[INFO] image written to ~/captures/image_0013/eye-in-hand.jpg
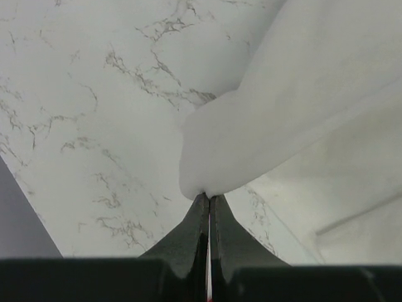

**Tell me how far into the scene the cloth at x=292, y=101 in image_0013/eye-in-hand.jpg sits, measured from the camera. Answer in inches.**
8.4

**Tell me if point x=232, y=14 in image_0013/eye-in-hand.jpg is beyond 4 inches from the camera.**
yes

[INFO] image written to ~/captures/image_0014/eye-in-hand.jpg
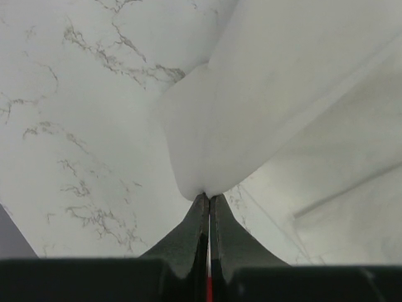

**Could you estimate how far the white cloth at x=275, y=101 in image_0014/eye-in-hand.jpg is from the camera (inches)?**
8.6

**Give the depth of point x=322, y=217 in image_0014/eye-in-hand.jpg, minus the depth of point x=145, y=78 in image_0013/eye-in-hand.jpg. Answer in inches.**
-1.9

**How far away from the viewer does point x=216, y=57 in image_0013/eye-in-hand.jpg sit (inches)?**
9.6

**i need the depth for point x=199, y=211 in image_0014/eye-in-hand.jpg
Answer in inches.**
4.7

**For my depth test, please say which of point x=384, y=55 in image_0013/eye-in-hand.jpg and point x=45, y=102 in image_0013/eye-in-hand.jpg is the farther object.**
point x=45, y=102 in image_0013/eye-in-hand.jpg

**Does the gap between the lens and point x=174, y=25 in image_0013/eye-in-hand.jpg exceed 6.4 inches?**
yes

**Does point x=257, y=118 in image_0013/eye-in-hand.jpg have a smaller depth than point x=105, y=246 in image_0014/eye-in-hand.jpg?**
yes

